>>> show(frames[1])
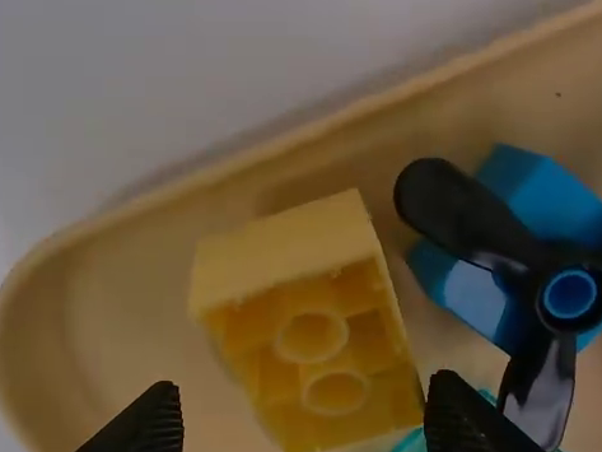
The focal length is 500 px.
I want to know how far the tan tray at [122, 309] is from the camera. about 11.5 cm
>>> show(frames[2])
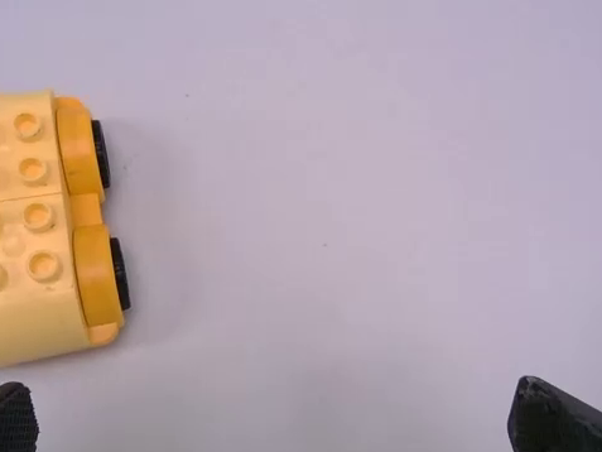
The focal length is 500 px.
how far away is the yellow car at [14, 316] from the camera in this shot about 14.2 cm
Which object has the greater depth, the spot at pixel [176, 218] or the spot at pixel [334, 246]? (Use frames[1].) the spot at pixel [176, 218]
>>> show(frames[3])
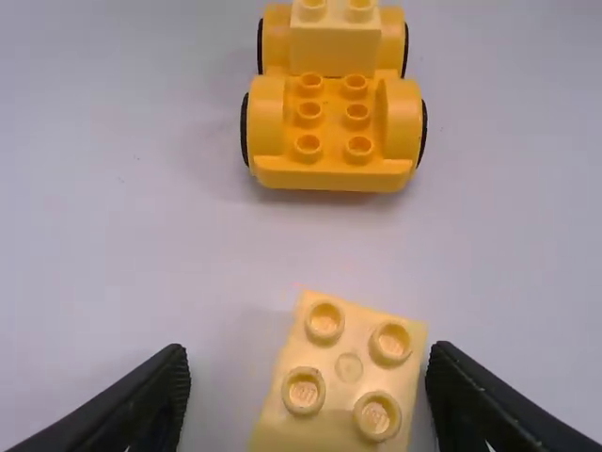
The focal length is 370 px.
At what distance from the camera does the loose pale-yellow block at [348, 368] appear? about 8.4 cm
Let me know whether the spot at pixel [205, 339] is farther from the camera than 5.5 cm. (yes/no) yes
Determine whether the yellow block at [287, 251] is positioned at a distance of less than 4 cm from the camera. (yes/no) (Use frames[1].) no
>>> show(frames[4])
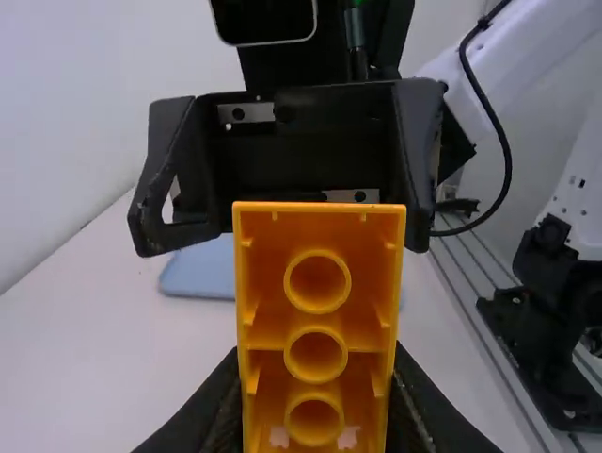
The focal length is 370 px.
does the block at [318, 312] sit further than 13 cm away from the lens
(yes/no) no
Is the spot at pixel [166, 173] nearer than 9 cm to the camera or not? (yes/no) no
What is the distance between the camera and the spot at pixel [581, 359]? about 44.9 cm
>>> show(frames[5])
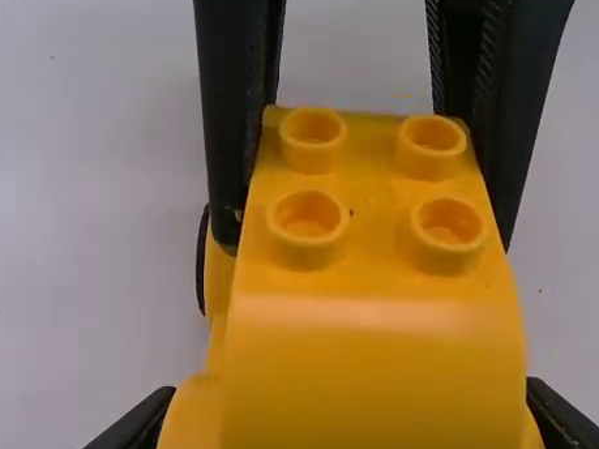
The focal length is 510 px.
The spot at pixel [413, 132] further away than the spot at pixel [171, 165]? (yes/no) no
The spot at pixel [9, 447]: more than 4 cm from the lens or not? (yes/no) yes
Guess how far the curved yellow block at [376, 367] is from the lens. about 5.5 cm
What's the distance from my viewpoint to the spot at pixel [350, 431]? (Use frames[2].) about 19.4 cm
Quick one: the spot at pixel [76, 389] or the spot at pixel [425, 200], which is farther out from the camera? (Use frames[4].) the spot at pixel [76, 389]
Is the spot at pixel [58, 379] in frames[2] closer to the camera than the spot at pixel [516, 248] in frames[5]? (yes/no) no
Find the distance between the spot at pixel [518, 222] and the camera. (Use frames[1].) about 8.6 cm
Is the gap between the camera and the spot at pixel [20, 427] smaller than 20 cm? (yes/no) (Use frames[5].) yes
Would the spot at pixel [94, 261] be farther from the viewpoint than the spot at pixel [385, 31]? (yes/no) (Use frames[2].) no
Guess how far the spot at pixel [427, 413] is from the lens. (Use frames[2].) about 20.4 cm
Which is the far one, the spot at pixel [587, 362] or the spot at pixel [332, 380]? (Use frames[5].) the spot at pixel [587, 362]
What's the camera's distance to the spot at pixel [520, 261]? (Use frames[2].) about 24.0 cm
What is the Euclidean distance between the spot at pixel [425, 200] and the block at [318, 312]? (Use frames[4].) about 4.7 cm
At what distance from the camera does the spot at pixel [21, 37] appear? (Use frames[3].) about 18.6 cm
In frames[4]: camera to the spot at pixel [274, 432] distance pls about 8.8 cm
